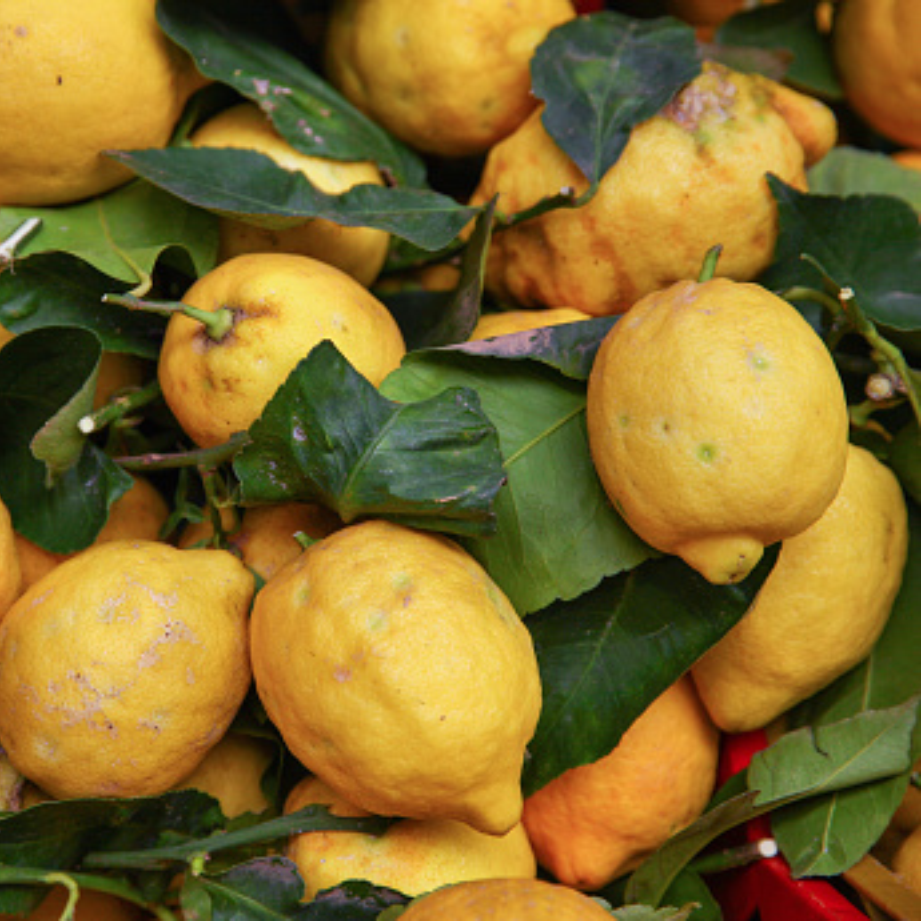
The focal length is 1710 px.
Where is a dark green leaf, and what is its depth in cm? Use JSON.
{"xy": [294, 193], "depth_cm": 46.8}
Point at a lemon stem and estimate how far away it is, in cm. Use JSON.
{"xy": [169, 308], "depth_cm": 42.7}
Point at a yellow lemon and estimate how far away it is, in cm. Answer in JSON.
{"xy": [652, 196], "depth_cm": 46.4}
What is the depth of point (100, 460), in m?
0.459
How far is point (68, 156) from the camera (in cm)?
47.8
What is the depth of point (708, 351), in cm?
40.0
